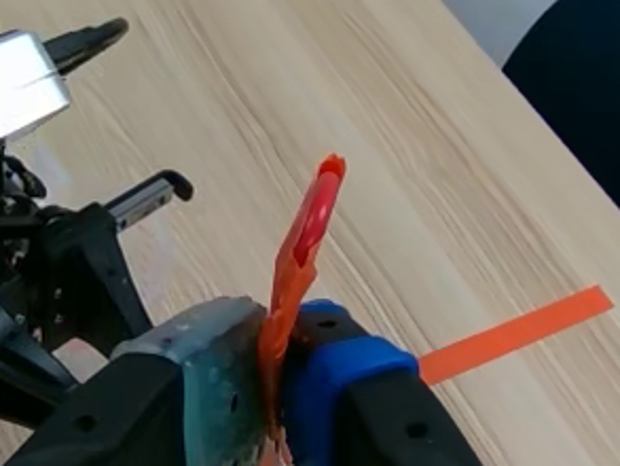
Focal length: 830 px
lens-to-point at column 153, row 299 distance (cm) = 50.0
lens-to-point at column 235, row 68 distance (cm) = 63.6
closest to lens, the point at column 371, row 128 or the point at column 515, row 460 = point at column 515, row 460
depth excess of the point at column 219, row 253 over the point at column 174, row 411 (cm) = 43.1
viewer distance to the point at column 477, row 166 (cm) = 61.3
